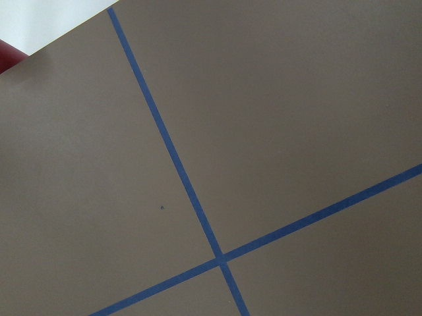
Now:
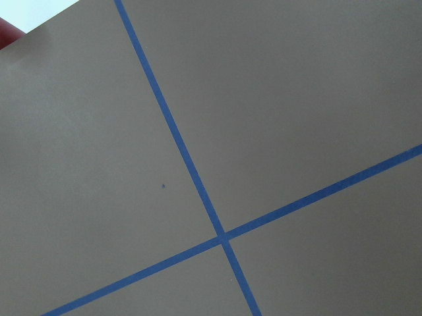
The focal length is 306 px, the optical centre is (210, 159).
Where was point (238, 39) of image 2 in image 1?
[234, 63]
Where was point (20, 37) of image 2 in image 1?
[22, 59]
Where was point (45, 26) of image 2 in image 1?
[45, 49]
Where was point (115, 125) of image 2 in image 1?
[114, 147]
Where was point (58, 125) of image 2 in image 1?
[58, 147]
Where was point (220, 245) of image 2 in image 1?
[218, 267]
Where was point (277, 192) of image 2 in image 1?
[275, 214]
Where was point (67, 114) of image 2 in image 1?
[67, 136]
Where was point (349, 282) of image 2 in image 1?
[346, 304]
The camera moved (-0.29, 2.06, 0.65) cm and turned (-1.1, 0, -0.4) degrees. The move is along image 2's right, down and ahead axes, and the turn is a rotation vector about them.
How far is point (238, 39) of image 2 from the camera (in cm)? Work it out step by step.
In image 1: (234, 63)
Lens distortion: small
Corrected for the turn = (234, 63) rotated by (1.1, 0, 0.4) degrees = (235, 57)
Shift in y = 57 − 39 = 18 px
Pixels from centre = 57 − 159 = -102 px
Depth = (focal length × move down − pixels from centre × move ahead) ÷ shift = (306 × 2.06 − (-102) × 0.65) ÷ 18 = (630.36 − (-66.3)) ÷ 18 = 696.66 ÷ 18 = 38.7 cm
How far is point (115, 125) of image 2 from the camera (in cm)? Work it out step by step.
In image 1: (114, 147)
Lens distortion: small
Corrected for the turn = (114, 147) rotated by (1.1, 0, 0.4) degrees = (114, 140)
Shift in y = 140 − 125 = 15 px
Pixels from centre = 140 − 159 = -19 px
Depth = (focal length × move down − pixels from centre × move ahead) ÷ shift = (306 × 2.06 − (-19) × 0.65) ÷ 15 = (630.36 − (-12.35)) ÷ 15 = 642.71 ÷ 15 = 42.8 cm
